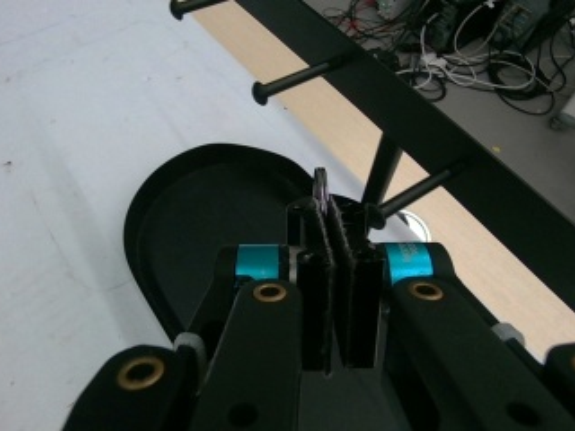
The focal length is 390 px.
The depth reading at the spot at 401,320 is 7 cm.
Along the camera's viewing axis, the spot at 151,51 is 43 cm out.
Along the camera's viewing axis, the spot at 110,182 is 34 cm out.
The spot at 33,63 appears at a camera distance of 41 cm.
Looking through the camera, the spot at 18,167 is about 34 cm away.
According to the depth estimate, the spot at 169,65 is 42 cm from the camera.
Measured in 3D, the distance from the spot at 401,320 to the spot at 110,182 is 33 cm.
